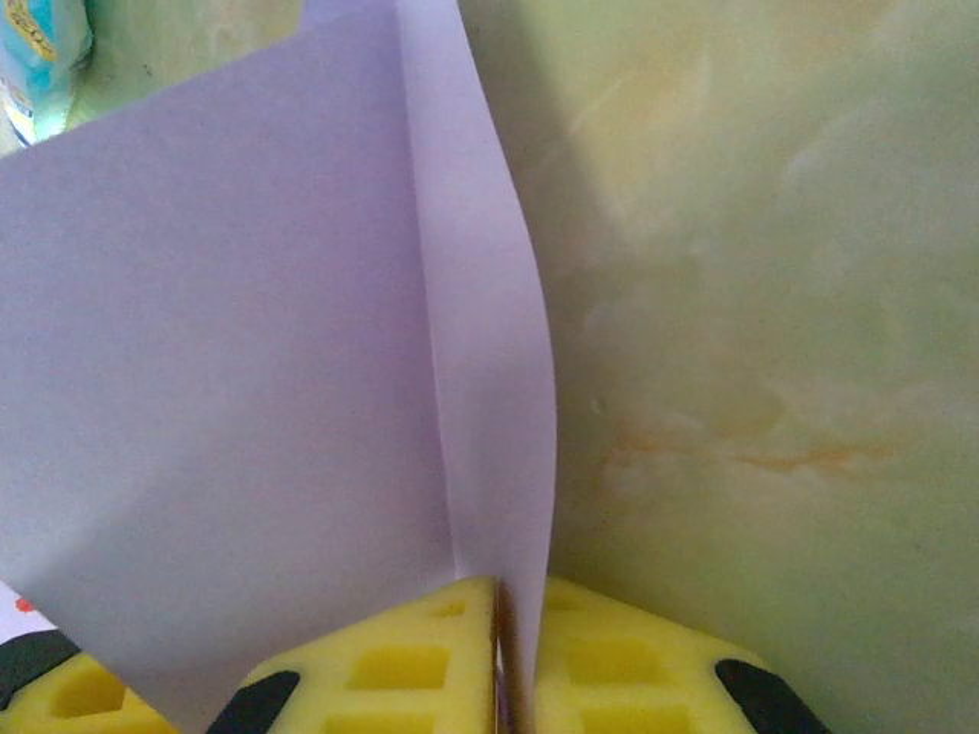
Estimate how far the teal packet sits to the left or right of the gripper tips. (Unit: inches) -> left: 5 inches
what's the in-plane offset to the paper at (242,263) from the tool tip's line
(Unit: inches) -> left: 1 inch, then up: 2 inches
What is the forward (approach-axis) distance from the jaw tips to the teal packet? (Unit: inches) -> 4 inches
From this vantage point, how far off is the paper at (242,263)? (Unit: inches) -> 3 inches
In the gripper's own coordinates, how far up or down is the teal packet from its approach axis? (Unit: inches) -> up: 3 inches
